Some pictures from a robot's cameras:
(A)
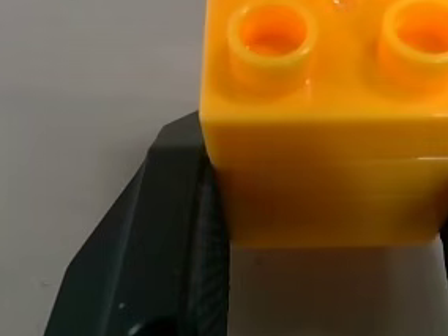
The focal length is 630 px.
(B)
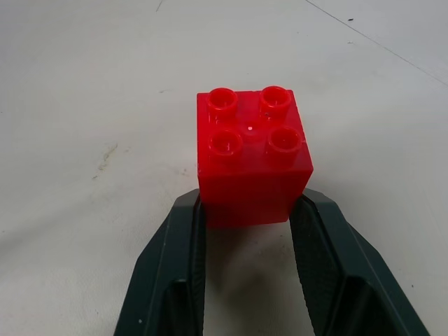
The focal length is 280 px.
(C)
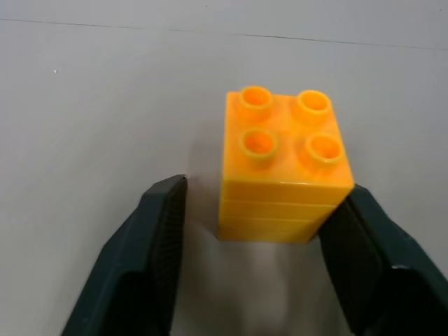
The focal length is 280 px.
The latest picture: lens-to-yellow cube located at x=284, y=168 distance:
2.7 inches
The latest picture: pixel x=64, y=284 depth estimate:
3.4 inches
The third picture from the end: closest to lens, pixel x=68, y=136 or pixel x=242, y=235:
Pixel x=242, y=235
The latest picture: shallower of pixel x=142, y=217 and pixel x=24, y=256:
Pixel x=142, y=217
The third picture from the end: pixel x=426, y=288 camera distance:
3.4 inches
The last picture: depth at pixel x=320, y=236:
3.4 inches
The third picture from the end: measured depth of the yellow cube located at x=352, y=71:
2.7 inches
